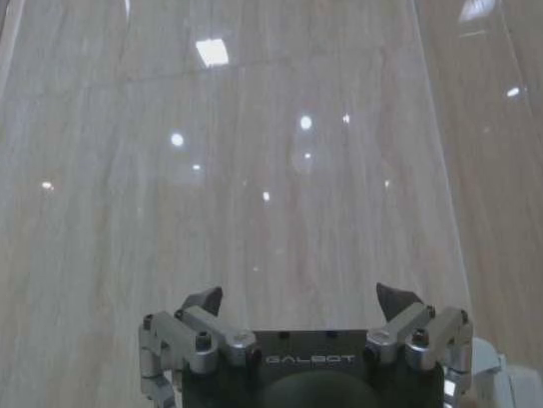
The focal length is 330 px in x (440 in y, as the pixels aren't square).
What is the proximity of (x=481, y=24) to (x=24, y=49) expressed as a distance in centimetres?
103.7

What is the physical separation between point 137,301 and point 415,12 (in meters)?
0.748

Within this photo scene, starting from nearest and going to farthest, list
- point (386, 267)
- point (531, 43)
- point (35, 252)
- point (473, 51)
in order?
1. point (531, 43)
2. point (473, 51)
3. point (386, 267)
4. point (35, 252)

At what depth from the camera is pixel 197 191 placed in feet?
2.222

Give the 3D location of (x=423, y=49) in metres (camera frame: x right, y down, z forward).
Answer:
(0.330, -0.250, 0.672)

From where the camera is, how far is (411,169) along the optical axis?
2.021 ft

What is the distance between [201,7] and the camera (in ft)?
2.654

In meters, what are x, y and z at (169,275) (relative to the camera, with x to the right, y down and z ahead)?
(-0.198, 0.104, 0.640)

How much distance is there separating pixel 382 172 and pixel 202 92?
0.420 metres

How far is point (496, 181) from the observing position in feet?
1.443

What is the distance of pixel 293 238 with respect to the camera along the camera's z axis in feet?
2.037

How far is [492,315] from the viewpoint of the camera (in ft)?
1.512

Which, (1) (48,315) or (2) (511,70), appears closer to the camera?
(2) (511,70)

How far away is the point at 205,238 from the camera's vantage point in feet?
2.126

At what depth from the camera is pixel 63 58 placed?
830 millimetres

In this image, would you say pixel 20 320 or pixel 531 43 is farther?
pixel 20 320

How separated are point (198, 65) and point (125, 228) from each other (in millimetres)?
320

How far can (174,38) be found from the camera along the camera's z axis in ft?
2.607

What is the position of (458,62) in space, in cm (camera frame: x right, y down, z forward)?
(32.2, -18.2, 52.8)

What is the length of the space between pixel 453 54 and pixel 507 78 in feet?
0.529

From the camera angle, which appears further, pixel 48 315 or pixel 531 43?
pixel 48 315

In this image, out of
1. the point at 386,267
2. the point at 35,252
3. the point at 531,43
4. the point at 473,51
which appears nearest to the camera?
the point at 531,43

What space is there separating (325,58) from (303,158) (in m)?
0.190
